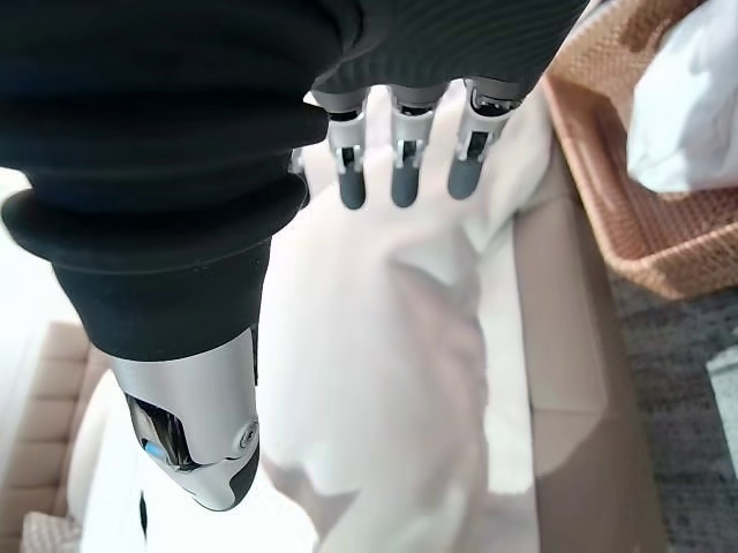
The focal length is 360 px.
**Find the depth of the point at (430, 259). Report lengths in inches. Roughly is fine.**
about 15 inches

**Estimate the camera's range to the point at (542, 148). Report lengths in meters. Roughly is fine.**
about 0.41 meters

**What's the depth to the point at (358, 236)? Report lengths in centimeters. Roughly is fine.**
about 38 centimeters

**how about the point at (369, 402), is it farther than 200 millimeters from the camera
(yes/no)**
yes

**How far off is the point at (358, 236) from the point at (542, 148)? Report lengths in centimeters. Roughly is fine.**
about 23 centimeters

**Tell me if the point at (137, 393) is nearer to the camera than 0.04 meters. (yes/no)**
no

